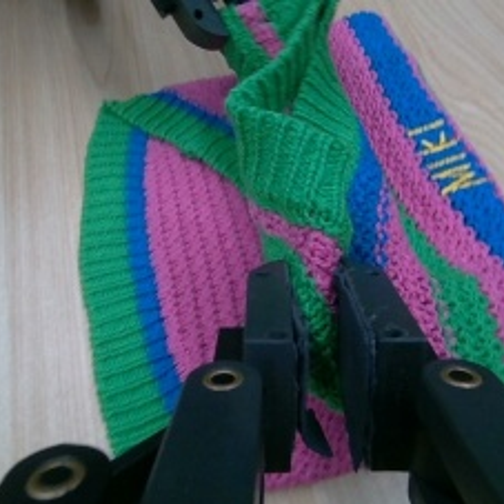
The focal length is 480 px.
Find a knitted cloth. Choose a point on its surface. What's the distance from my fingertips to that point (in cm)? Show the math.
Where the fingertips would meet: pixel (312, 294), depth ≈ 11.2 cm
Knitted cloth: pixel (300, 160), depth ≈ 12.0 cm
Forward = object depth - fingertip depth = 12.0 - 11.2 = 0.8 cm
Right of the fingertips ≈ -0.2 cm
Down from the fingertips ≈ -3.3 cm
Distance = √(forward² + right² + down²) = √(0.8² + (-0.2)² + (-3.3)²) = 3.4 cm
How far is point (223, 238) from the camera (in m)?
0.170
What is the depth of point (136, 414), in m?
0.141
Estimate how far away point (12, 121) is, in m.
0.205
